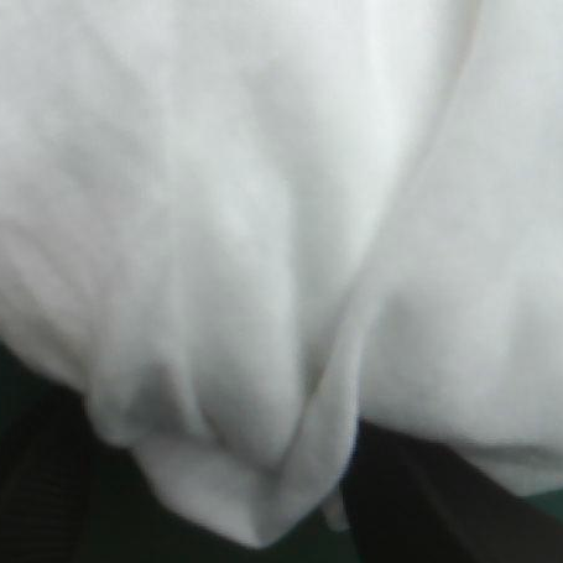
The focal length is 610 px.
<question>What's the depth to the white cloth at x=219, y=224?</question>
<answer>3.3 in</answer>
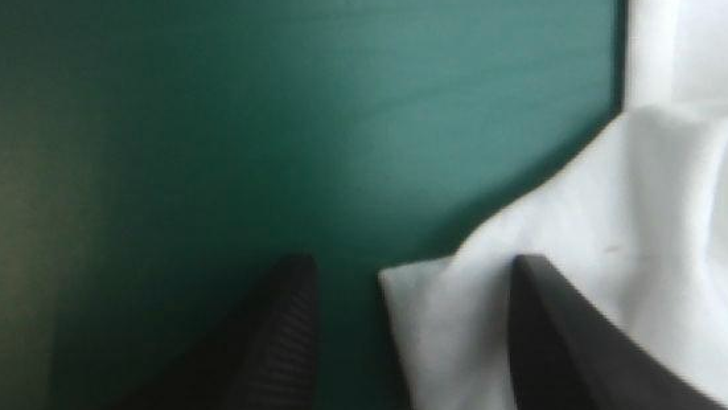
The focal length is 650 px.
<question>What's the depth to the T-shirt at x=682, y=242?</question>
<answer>5.3 in</answer>
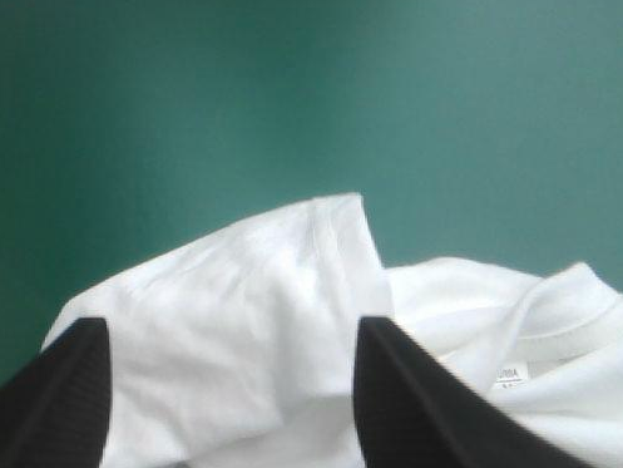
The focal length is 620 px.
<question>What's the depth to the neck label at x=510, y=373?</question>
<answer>9.4 in</answer>
